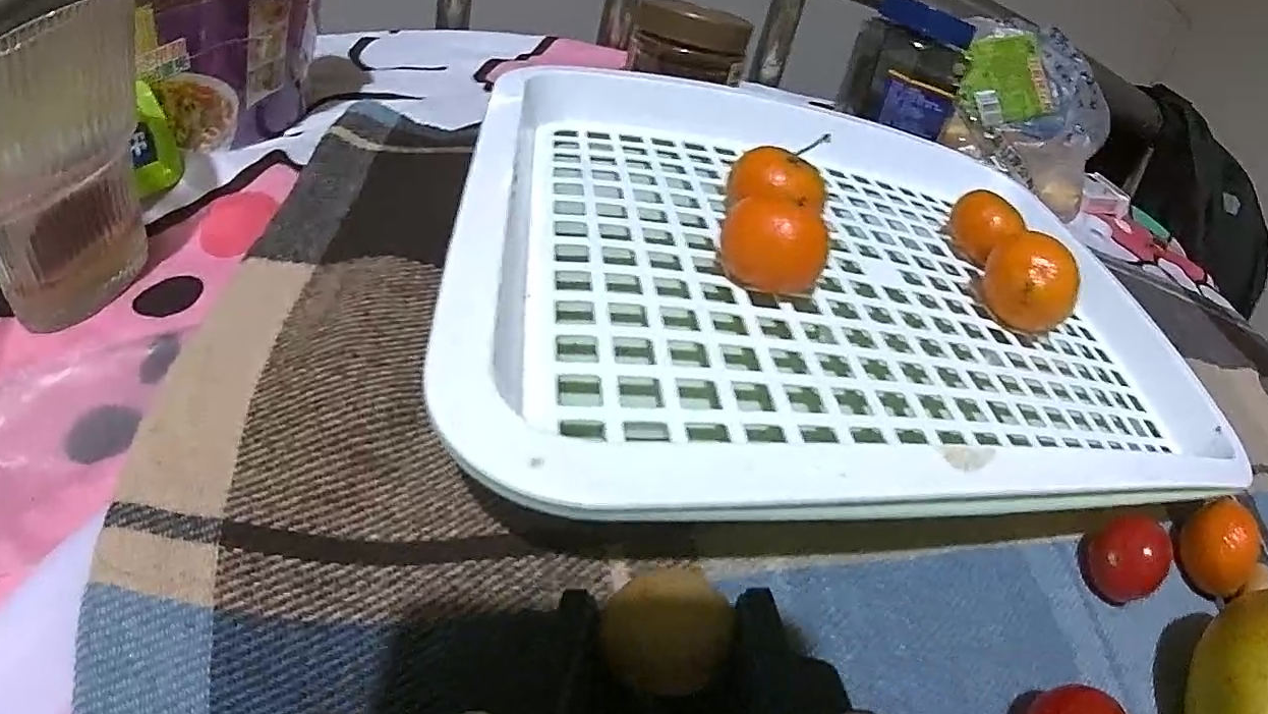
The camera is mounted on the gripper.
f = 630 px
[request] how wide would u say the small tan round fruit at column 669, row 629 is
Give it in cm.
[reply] 2.5 centimetres
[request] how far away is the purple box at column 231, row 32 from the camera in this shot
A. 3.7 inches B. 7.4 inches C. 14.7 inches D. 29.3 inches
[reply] B
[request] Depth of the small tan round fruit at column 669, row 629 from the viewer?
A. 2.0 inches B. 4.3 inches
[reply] B
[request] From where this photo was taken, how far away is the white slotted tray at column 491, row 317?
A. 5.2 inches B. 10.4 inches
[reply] A
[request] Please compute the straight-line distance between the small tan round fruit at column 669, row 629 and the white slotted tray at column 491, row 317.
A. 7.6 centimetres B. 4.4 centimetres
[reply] A
